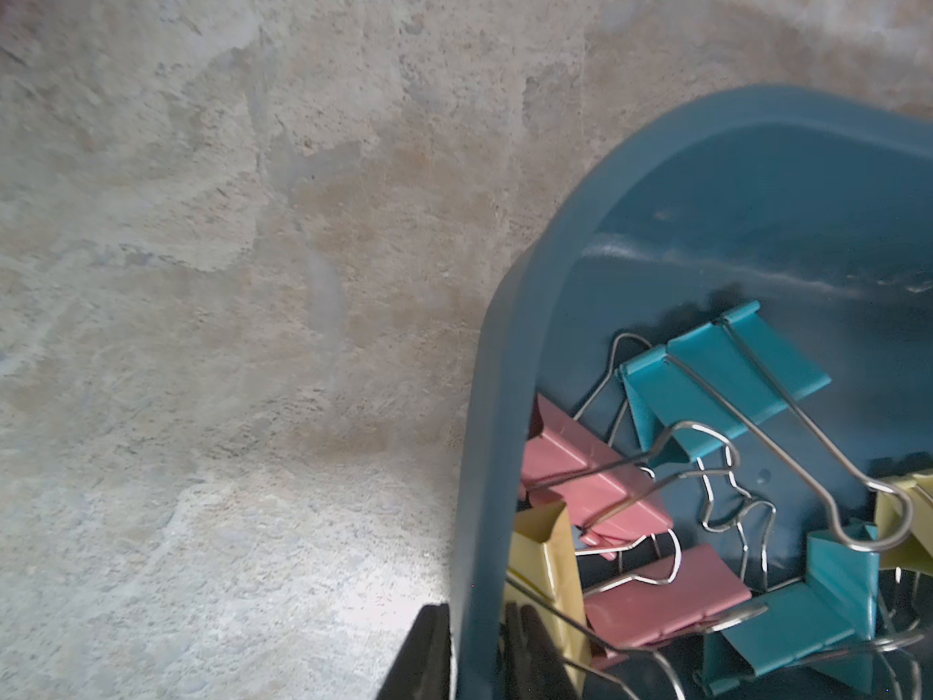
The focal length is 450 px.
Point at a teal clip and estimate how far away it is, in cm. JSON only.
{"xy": [663, 393], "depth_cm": 12.9}
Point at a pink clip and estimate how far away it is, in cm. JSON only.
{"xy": [564, 449], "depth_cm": 12.2}
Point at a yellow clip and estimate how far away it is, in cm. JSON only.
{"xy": [932, 553], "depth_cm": 15.5}
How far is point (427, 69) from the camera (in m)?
0.117
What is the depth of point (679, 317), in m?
0.139
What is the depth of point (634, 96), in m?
0.131
